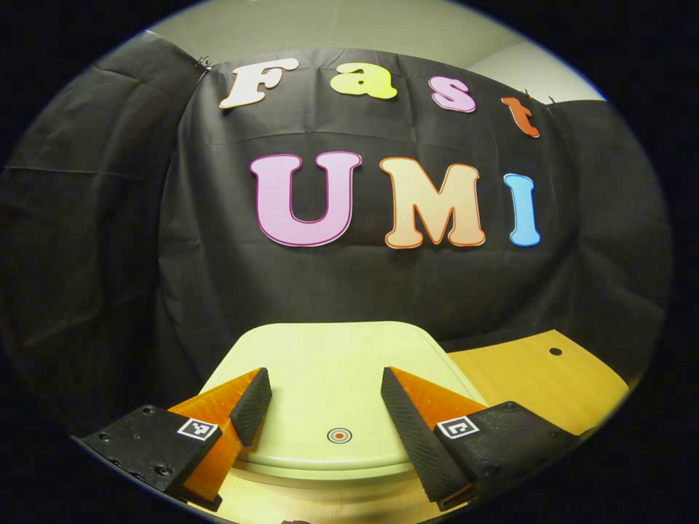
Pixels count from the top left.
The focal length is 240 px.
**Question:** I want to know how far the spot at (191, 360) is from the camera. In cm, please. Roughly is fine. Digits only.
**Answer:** 60

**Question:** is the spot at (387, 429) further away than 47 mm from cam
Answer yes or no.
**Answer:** yes

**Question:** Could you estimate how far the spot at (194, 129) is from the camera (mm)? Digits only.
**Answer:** 509

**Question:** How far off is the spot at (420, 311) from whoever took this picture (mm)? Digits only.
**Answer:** 657

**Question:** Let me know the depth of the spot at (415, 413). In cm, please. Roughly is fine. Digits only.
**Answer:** 8

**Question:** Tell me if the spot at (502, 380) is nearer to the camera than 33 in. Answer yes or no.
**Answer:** yes

